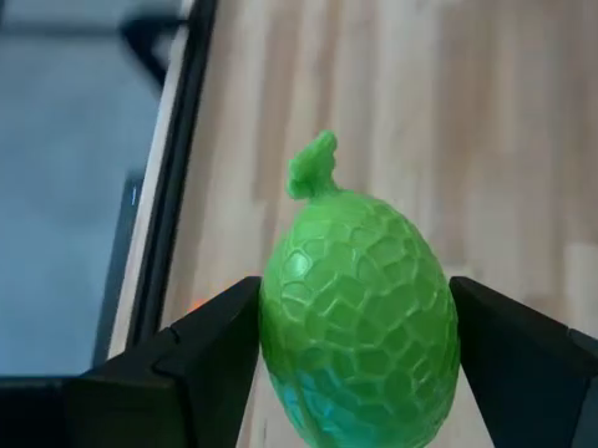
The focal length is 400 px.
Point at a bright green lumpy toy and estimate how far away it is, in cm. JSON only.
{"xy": [358, 311], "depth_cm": 9.1}
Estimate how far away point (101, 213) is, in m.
1.269
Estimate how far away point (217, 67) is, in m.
0.428
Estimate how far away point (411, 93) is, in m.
0.404
